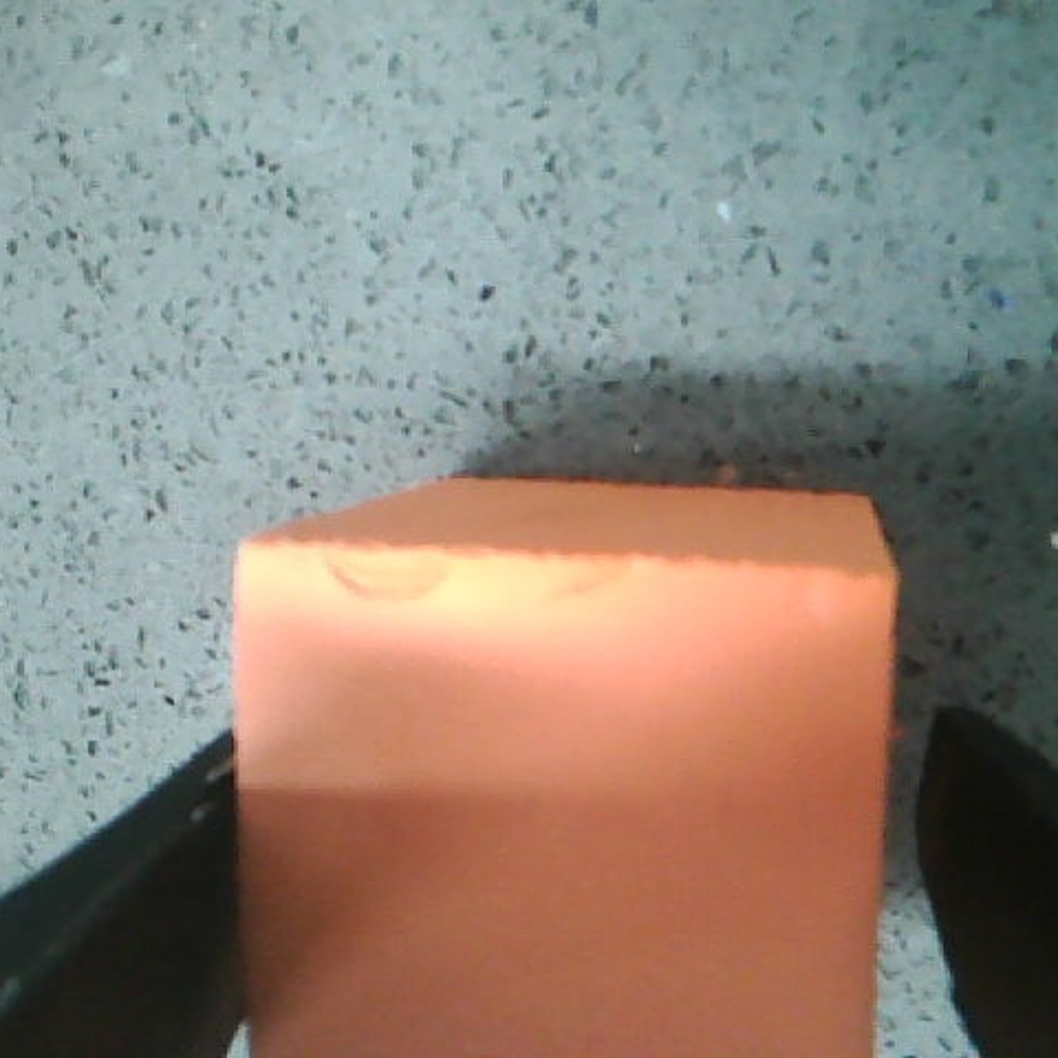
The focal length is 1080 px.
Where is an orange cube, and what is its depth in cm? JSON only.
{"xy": [560, 772], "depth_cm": 9.6}
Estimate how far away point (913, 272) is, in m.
0.144
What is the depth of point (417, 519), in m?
0.114
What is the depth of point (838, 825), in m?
0.091
